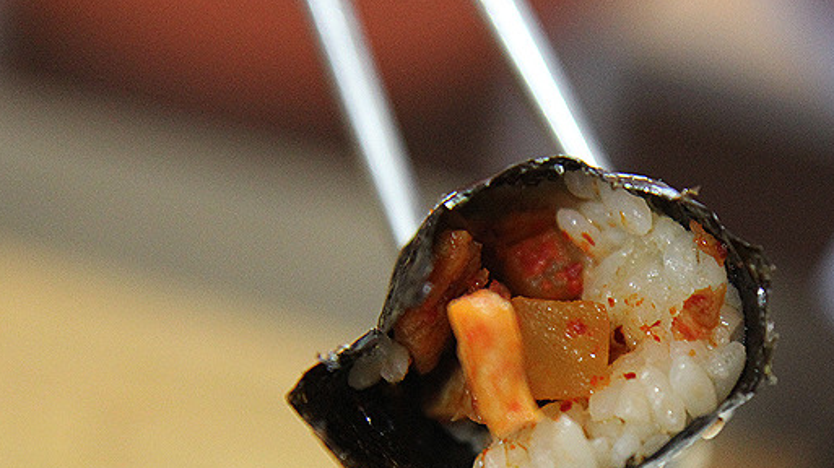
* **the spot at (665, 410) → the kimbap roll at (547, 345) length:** 0.012 metres
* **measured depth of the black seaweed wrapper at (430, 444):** 0.169 metres
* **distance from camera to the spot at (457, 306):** 0.161 metres
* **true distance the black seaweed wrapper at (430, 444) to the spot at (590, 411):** 0.014 metres
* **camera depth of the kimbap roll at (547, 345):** 0.167 metres
